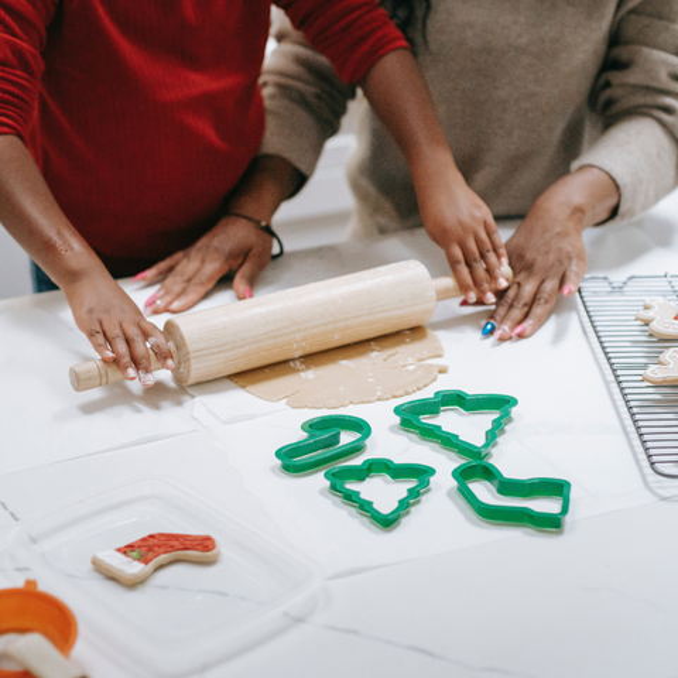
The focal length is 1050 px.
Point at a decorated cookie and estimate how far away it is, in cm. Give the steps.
Pixel: (154, 555)
Opposite edges: (95, 567), (215, 543)
Apparent span = sqrt((215 - 95)^2 + (567 - 543)^2) = 122 px
Actual span ≈ 7.9 cm
Distance from the camera = focal length * actual span / apparent span = 1050 * 7.9 / 122 = 68.0 cm
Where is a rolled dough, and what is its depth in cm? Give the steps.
Pixel: (349, 372)
Opposite edges: (236, 383), (442, 352)
Apparent span = sqrt((442 - 236)^2 + (383 - 352)^2) = 208 px
Actual span ≈ 17.6 cm
Distance from the camera = focal length * actual span / apparent span = 1050 * 17.6 / 208 = 88.8 cm
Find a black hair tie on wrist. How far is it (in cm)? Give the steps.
Pixel: (263, 228)
Opposite edges: (226, 212), (284, 250)
Apparent span = sqrt((284 - 226)^2 + (250 - 212)^2) = 69 px
Actual span ≈ 7.1 cm
Distance from the camera = focal length * actual span / apparent span = 1050 * 7.1 / 69 = 108.0 cm
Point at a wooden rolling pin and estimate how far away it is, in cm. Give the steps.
Pixel: (291, 325)
Opposite edges: (71, 380), (507, 270)
Apparent span = sqrt((507 - 71)^2 + (380 - 270)^2) = 450 px
Actual span ≈ 38.2 cm
Distance from the camera = focal length * actual span / apparent span = 1050 * 38.2 / 450 = 89.1 cm
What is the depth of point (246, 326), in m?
0.874
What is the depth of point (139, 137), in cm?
96.6
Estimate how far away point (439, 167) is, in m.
1.009
